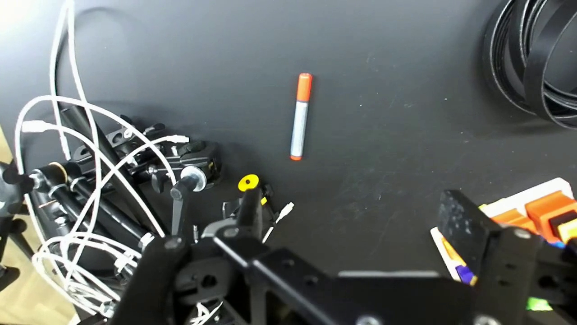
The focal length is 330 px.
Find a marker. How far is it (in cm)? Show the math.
Position in the image: (305, 78)
Edges: (294, 160), (306, 73)
Span in pixels = √((306 - 294)² + (160 - 73)²) = 88 px
Real span ≈ 13.5 cm
Distance = focal length × real span / span in pixels = 330 × 13.5 / 88 = 50.6 cm
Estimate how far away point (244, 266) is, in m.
0.098
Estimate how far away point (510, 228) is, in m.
0.121
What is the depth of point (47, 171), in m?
0.466
